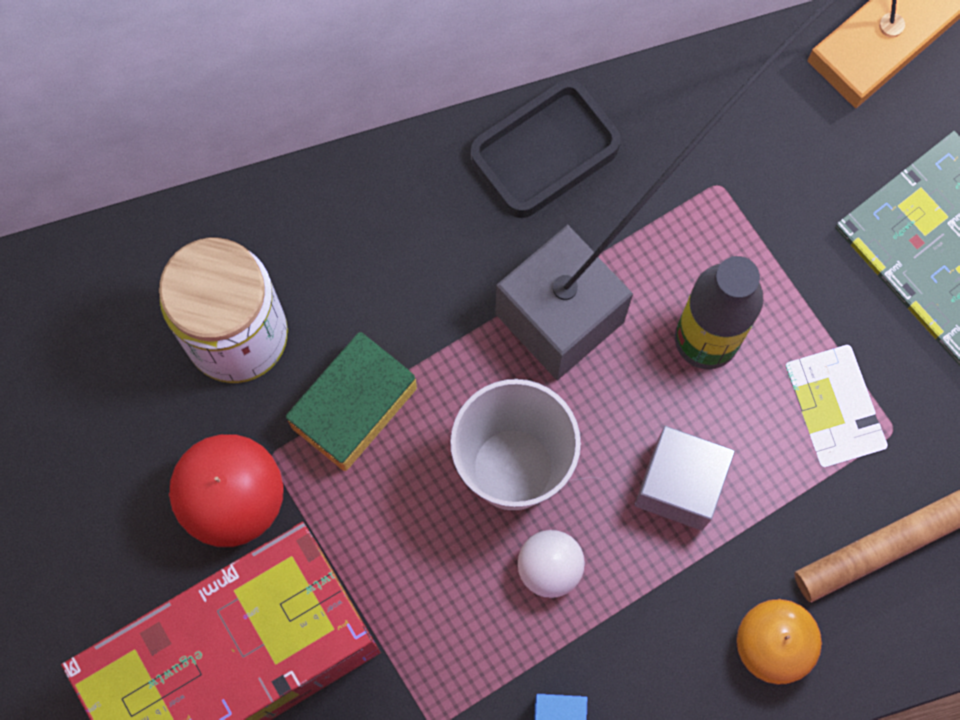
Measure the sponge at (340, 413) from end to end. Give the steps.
Actual span ≈ 8.9 cm
Edge pixels: (314, 445), (390, 356)
Apparent span = √((390 - 314)² + (445 - 356)²) = 117 px
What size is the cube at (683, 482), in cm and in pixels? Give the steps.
Actual span ≈ 6.5 cm
Edge pixels: (670, 518), (699, 438)
Apparent span = √((699 - 670)² + (518 - 438)²) = 85 px
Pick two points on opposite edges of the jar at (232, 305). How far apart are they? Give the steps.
Actual span ≈ 7.8 cm
Edge pixels: (175, 334), (272, 286)
Apparent span = √((272 - 175)² + (334 - 286)²) = 108 px
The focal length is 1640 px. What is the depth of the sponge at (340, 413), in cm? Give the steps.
Depth = focal length · actual span / apparent span = 1640 · 8.9 / 117 = 124.8 cm
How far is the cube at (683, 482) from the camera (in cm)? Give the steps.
Depth = focal length · actual span / apparent span = 1640 · 6.5 / 85 = 125.4 cm
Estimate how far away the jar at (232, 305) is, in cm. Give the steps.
Depth = focal length · actual span / apparent span = 1640 · 7.8 / 108 = 118.4 cm
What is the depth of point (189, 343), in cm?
117.1
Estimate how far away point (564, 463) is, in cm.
119.6
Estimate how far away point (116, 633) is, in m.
1.13
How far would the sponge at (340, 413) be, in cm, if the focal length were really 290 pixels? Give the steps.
Depth = focal length · actual span / apparent span = 290 · 8.9 / 117 = 22.1 cm
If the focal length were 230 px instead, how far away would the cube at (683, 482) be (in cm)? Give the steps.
Depth = focal length · actual span / apparent span = 230 · 6.5 / 85 = 17.6 cm
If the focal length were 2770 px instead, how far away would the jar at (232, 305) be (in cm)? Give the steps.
Depth = focal length · actual span / apparent span = 2770 · 7.8 / 108 = 200.1 cm
